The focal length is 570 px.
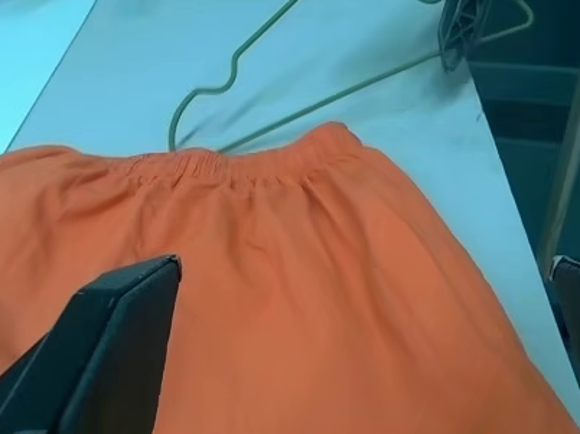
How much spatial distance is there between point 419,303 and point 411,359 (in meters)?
0.031

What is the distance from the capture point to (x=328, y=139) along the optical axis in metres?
0.397

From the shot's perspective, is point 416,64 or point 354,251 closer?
point 354,251

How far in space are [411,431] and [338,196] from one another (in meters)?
0.157

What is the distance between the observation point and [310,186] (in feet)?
1.219

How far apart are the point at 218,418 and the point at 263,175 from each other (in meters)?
0.175

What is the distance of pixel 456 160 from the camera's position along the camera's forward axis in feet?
1.283

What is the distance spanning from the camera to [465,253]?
30.3 centimetres

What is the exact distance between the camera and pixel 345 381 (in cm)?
27.2

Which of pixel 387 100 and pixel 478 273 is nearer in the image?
pixel 478 273

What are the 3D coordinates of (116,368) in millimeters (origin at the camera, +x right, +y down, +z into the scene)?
(-22, 20, 73)

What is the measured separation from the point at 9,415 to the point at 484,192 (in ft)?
1.126

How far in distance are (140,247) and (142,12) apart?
392 millimetres

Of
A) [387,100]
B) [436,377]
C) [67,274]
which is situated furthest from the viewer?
[387,100]

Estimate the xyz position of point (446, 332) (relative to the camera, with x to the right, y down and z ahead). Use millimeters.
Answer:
(76, 56, 271)

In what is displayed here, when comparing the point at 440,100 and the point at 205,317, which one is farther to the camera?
the point at 440,100

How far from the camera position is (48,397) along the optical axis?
6.4cm

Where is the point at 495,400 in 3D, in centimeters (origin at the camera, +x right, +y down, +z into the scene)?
(9.0, 8.1, 24.2)

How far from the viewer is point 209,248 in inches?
13.50

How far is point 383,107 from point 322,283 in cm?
19.2

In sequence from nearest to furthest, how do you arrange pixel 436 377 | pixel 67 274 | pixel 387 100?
pixel 436 377 < pixel 67 274 < pixel 387 100

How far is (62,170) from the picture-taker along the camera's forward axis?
1.283 ft

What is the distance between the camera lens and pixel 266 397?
10.94 inches
